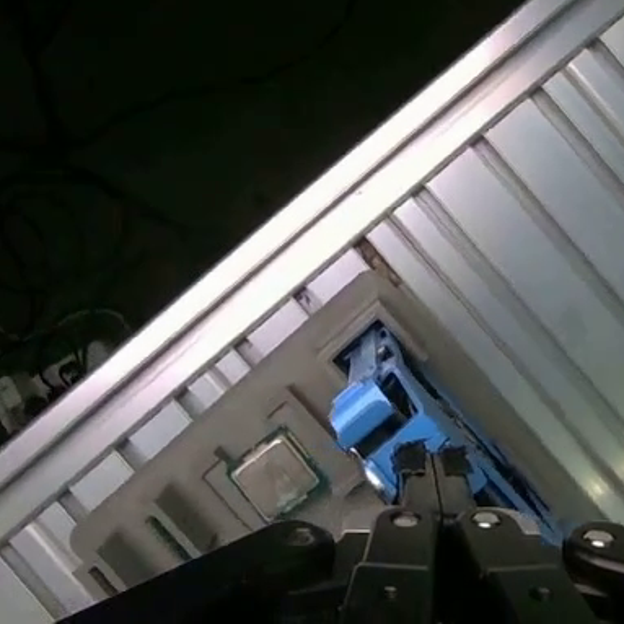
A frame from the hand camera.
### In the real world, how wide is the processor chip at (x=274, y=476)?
3.4 cm

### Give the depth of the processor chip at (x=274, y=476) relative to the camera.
30.6 cm

